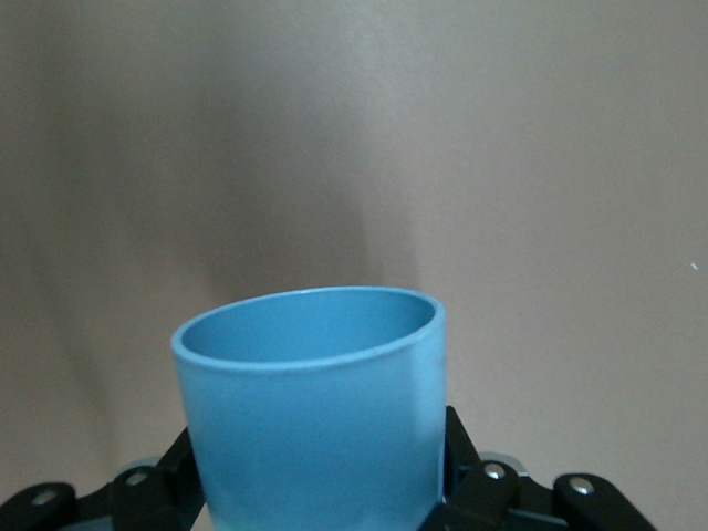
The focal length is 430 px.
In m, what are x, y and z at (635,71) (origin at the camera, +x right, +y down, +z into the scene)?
(0.150, -0.105, 0.228)

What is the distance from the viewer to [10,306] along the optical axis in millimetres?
225

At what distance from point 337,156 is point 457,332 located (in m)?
0.113

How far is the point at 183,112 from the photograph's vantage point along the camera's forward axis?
223 mm

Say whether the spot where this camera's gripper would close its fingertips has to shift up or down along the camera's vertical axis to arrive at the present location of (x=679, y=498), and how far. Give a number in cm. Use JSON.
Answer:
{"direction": "down", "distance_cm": 6.5}

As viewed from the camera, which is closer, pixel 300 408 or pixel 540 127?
pixel 300 408

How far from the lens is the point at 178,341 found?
0.118 m

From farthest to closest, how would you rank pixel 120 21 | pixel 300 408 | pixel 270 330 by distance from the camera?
pixel 120 21, pixel 270 330, pixel 300 408

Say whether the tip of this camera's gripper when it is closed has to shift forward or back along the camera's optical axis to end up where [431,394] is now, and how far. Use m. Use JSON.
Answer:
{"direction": "back", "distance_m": 0.045}

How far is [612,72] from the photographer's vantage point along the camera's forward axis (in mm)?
228

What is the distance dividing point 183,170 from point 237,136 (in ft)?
0.111

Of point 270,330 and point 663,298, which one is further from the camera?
point 663,298

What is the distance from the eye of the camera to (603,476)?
0.752 feet

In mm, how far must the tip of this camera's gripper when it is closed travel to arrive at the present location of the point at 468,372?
96

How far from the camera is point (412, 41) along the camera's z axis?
22.5 centimetres

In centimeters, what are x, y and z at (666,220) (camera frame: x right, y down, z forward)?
(16.8, -2.5, 23.0)

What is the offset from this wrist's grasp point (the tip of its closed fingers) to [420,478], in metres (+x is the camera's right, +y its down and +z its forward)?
(0.028, -0.003, -0.049)

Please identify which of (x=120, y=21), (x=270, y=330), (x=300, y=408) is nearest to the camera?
(x=300, y=408)

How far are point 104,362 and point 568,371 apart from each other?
248 millimetres

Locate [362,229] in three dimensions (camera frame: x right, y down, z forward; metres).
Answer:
(0.003, -0.020, 0.227)

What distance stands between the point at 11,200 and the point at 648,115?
1.120 feet

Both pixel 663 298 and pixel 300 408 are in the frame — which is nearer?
pixel 300 408

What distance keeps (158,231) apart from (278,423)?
0.164 metres

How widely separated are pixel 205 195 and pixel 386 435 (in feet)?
0.551

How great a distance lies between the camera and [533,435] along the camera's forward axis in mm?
229

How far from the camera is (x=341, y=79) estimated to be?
0.225 m

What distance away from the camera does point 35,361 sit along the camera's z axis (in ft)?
0.737
